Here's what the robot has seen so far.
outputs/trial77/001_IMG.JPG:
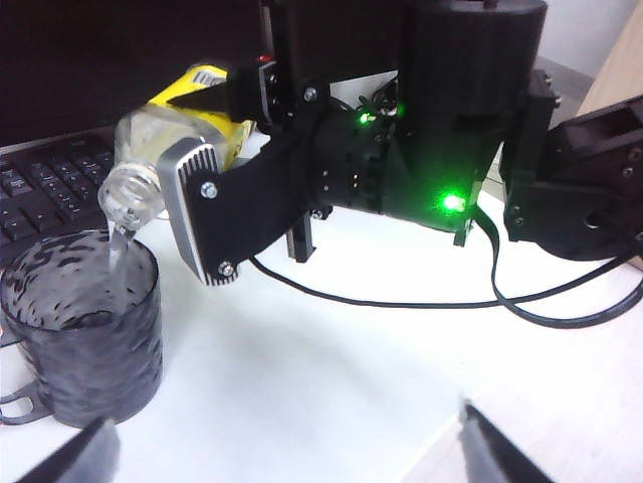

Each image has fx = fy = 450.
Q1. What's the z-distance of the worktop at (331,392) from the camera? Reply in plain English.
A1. About 327 mm from the camera.

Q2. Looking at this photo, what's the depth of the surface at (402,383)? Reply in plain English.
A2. 345 mm, roughly.

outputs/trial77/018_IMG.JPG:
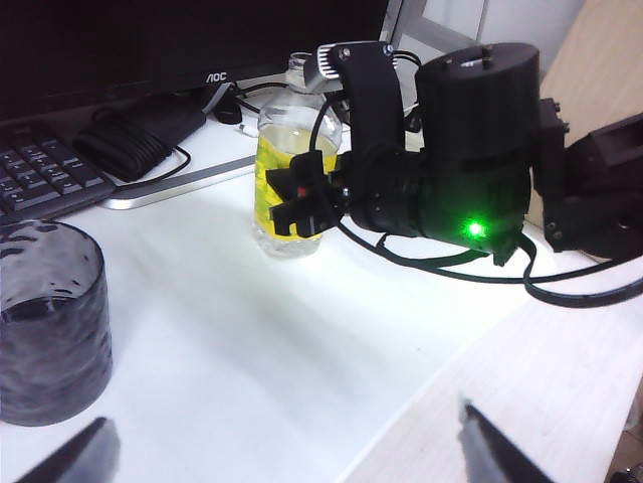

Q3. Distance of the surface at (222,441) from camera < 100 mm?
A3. nope

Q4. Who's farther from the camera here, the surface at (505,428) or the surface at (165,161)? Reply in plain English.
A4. I think the surface at (165,161).

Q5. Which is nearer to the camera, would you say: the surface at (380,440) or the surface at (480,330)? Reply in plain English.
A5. The surface at (380,440) is closer to the camera.

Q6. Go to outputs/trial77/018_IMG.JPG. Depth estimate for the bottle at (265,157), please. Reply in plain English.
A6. The depth is 347 mm.

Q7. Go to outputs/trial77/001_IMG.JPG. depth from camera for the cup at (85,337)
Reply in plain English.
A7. The camera is 226 mm from the cup at (85,337).

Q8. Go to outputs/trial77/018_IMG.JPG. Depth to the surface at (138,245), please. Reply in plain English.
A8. Somewhere near 393 mm.

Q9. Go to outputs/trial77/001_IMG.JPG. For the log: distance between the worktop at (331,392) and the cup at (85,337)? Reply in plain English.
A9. It comes to 169 mm.

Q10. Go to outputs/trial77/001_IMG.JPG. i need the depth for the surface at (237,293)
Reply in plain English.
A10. Close to 380 mm.

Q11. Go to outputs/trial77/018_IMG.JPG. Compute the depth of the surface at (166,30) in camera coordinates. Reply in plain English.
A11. The depth is 398 mm.

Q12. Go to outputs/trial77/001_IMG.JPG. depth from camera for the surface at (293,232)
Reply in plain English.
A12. Depth: 286 mm.

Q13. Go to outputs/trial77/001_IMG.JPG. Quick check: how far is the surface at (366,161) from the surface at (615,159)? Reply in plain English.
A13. The distance is about 110 mm.

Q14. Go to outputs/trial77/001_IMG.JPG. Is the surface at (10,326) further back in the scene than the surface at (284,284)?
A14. nope

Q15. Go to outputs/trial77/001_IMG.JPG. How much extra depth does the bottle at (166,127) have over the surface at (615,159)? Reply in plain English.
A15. The bottle at (166,127) is farther by 48 mm.

